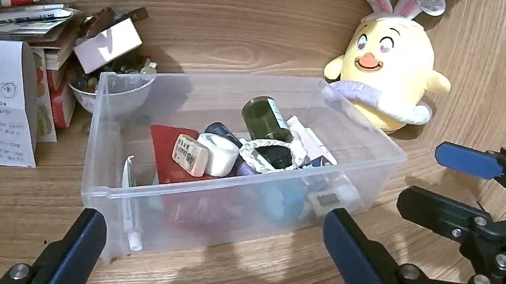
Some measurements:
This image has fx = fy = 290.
**In this image, is the eraser at pixel x=187, y=153 narrower than 7 centimetres? Return a boolean.**
True

**Given the paper box at pixel x=108, y=46 and the eraser at pixel x=187, y=153, return the one farther from the camera.**
the paper box

**Which one is closer to the lens, the white tape roll at pixel x=218, y=153 or the yellow bunny-eared plush at pixel x=386, y=79, in this image?**
Should be the white tape roll.

**How distant is the eraser at pixel x=187, y=153 from the paper box at pixel x=108, y=46?**
It's about 15.6 centimetres.

**How far does the yellow bunny-eared plush at pixel x=386, y=79 sit from the white tape roll at pixel x=218, y=153?**
About 26.1 centimetres apart.

